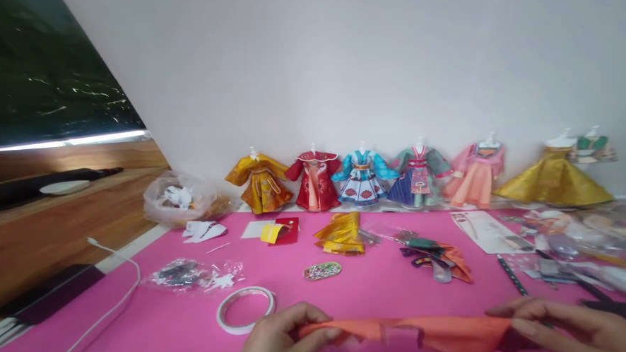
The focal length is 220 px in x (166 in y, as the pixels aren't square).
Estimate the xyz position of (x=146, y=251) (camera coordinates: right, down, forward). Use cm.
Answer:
(-42.7, 25.8, 54.3)

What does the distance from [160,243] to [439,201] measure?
2.597ft

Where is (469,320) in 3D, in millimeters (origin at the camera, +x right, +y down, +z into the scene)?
(153, 186, 182)

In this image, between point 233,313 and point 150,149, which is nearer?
point 233,313

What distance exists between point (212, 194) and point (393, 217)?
1.791 feet

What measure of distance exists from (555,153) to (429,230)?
382mm

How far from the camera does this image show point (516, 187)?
0.532 m

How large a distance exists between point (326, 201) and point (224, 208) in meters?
0.331

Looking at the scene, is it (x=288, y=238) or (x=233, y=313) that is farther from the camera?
(x=288, y=238)

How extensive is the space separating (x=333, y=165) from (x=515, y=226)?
50.1 centimetres

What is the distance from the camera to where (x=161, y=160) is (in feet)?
2.547

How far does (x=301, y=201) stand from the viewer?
0.699 meters

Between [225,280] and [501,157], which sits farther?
[501,157]

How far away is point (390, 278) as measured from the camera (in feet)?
1.232

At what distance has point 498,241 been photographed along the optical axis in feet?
1.482

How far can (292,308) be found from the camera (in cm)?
19.9

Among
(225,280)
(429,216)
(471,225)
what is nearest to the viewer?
(225,280)

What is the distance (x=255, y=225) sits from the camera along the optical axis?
63.7 cm

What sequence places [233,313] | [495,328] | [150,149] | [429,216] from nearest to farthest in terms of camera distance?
[495,328] → [233,313] → [429,216] → [150,149]

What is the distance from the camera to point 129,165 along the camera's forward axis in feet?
2.570

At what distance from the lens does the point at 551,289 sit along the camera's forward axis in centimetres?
31.8

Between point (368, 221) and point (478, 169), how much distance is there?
1.095 feet

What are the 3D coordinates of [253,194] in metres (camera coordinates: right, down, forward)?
(-0.178, 0.079, 0.666)
